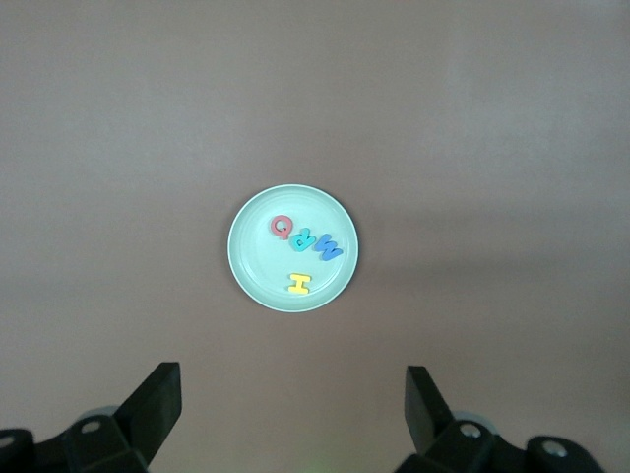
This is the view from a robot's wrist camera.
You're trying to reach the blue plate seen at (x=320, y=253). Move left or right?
right
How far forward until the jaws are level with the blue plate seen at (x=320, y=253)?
17.5 in
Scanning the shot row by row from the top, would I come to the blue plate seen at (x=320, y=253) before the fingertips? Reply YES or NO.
YES
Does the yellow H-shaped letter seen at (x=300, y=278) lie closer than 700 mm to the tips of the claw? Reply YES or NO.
YES
